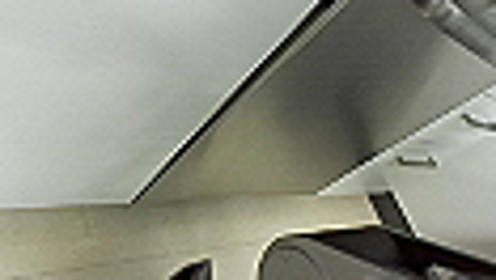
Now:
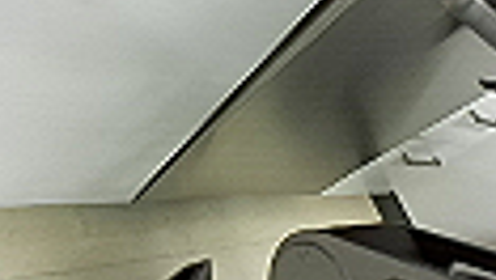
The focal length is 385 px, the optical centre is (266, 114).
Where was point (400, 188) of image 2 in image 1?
[396, 188]
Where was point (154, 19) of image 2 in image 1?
[147, 32]
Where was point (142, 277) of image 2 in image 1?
[141, 276]
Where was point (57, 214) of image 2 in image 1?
[59, 214]
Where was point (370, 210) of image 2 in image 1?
[367, 208]
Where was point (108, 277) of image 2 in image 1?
[108, 276]
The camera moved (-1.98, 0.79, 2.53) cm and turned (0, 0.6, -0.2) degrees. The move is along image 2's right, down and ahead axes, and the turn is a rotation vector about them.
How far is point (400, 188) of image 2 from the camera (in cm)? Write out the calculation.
Same point in image 1: (396, 188)
Lens distortion: small
With the camera's turn undone = (396, 188) rotated by (0, -0.6, 0.2) degrees = (391, 188)
Parallax in x = 391 − 400 = -9 px, too small to triangulate
Estimated depth ≈ 150.7 cm
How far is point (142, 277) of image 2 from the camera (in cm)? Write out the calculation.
Same point in image 1: (141, 276)
Lens distortion: small
With the camera's turn undone = (141, 276) rotated by (0, -0.6, 0.2) degrees = (136, 276)
Parallax in x = 136 − 142 = -6 px, too small to triangulate
Estimated depth ≈ 82.9 cm
